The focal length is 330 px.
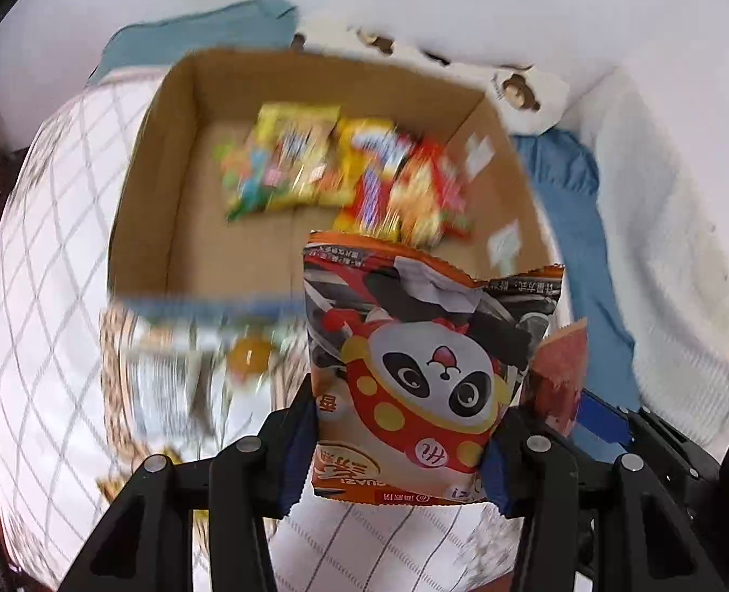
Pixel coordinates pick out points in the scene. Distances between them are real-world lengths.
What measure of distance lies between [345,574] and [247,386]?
21.0 cm

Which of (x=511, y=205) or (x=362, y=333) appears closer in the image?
(x=362, y=333)

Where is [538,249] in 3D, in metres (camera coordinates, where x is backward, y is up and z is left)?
(-0.258, 0.041, -0.151)

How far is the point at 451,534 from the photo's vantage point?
0.27m

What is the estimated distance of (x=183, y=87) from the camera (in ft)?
0.76

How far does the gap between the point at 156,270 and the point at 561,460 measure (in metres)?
0.28

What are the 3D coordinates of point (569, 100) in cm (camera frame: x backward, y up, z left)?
(-97.2, 79.9, -81.0)

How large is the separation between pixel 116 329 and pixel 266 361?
14.4 cm

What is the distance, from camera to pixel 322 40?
0.73m

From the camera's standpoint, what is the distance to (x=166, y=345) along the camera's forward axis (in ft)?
0.77

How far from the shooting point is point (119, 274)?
0.549ft

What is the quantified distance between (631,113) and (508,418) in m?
1.29

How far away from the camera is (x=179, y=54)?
607 millimetres

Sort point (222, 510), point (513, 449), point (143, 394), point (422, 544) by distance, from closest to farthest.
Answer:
point (222, 510) < point (513, 449) < point (143, 394) < point (422, 544)

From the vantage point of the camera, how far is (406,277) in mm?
86

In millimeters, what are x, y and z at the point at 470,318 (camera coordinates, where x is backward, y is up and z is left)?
(-84, -6, -28)

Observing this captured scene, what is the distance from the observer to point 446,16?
732mm

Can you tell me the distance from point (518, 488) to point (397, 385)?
0.141 feet

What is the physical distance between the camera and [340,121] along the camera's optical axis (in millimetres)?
319

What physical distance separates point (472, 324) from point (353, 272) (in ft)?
0.11

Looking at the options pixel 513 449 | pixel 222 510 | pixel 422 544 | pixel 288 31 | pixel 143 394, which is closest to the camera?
pixel 222 510

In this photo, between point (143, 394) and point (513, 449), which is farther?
point (143, 394)
